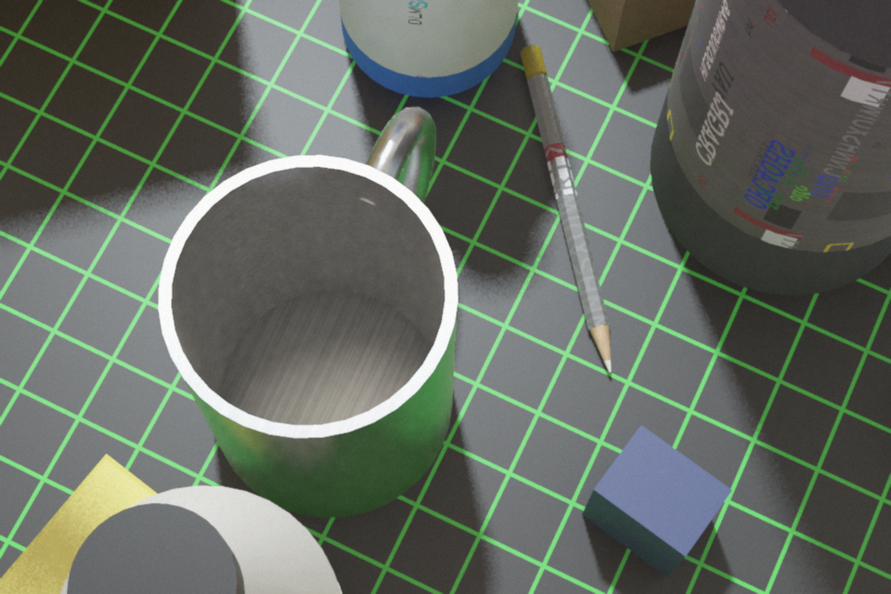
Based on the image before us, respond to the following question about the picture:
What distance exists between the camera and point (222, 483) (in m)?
0.484

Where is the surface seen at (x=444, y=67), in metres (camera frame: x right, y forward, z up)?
(0.000, 0.507, 0.074)

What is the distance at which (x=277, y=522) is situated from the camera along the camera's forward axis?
0.335 meters

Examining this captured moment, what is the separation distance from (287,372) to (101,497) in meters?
0.076

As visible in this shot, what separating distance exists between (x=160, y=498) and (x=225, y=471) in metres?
0.147

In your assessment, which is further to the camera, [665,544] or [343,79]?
[343,79]

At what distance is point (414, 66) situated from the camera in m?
0.506

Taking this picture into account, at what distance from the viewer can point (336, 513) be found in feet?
1.561

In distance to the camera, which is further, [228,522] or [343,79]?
[343,79]

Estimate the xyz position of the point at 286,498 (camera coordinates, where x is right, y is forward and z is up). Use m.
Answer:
(-0.047, 0.463, -0.059)

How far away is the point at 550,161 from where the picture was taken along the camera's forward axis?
0.514 m

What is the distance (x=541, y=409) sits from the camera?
0.493 m

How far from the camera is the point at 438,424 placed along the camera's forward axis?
0.453 meters

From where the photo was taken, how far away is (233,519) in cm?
32.2

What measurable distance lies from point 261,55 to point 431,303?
0.128m

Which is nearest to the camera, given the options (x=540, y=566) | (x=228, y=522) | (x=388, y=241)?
(x=228, y=522)

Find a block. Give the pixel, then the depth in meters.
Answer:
[655, 501], 0.446 meters

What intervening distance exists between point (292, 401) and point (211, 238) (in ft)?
0.282
